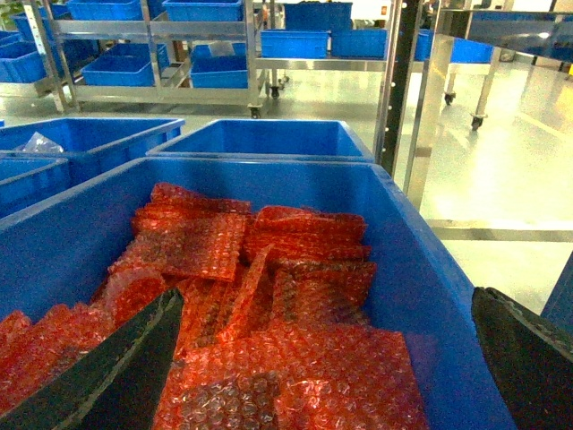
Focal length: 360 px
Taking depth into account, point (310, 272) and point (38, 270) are 26.1 centimetres apart.
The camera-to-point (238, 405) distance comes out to 21.8 centimetres.
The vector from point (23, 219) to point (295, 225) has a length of 26.4 centimetres.
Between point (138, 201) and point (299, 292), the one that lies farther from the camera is point (138, 201).
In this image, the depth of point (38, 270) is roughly 31.1 centimetres.
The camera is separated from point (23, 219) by 29.8 centimetres.
